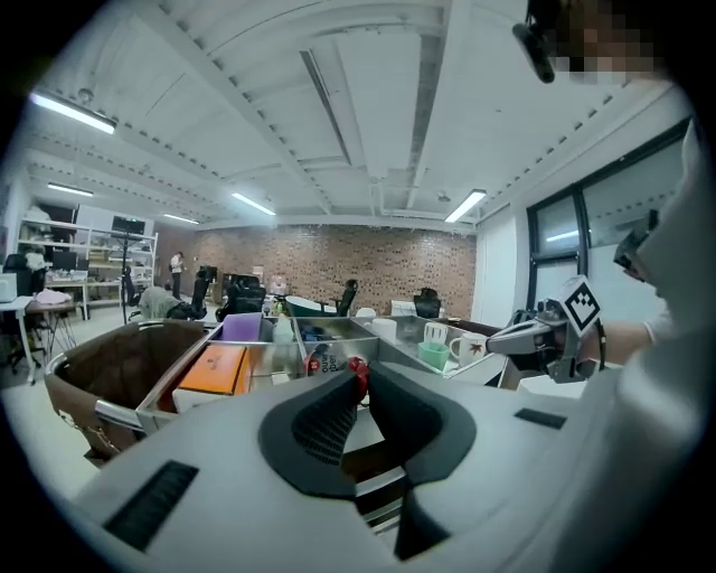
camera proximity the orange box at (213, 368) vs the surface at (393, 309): the orange box at (213, 368)
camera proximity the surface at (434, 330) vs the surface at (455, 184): the surface at (434, 330)
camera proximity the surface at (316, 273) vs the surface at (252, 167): the surface at (252, 167)
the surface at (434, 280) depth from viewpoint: 3.47 m
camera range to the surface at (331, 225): 3.73 m
